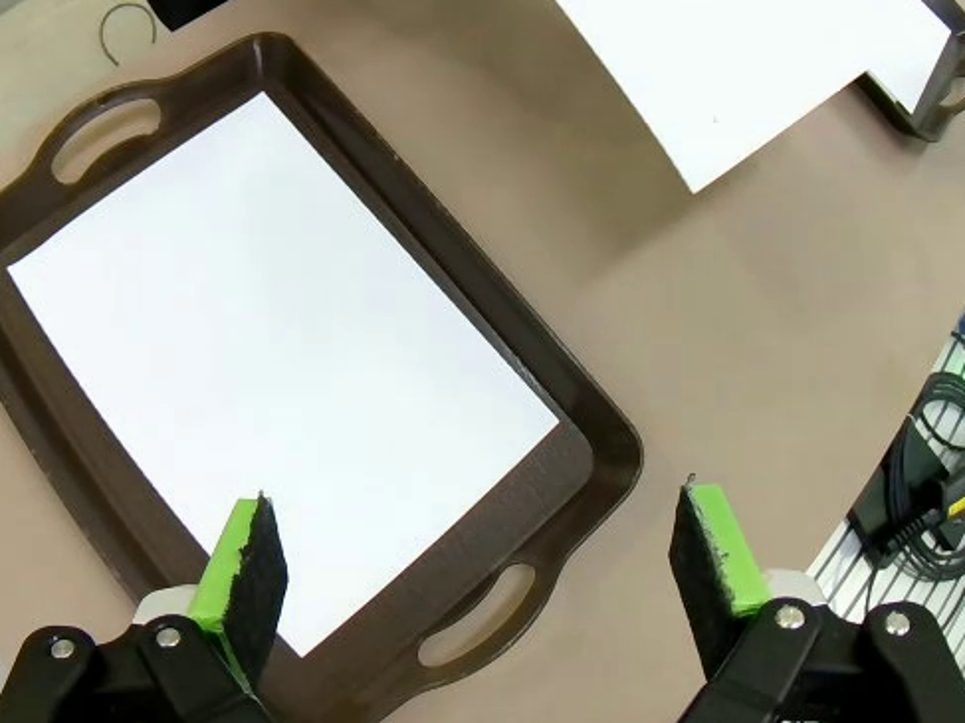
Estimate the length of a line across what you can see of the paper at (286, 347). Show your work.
Actual size ≈ 20.8 cm
Opposite edges: (145, 473), (399, 248)
Size in the image = sqrt((399 - 145)^2 + (473 - 248)^2) = 339 px
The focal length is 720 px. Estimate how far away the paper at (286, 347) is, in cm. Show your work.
Distance from the camera = focal length * actual size / size in the image = 720 * 20.8 / 339 = 44.2 cm
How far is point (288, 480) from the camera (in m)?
0.394
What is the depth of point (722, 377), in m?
0.480
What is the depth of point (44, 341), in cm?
38.9
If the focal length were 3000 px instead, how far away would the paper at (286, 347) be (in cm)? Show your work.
Distance from the camera = focal length * actual size / size in the image = 3000 * 20.8 / 339 = 184.1 cm
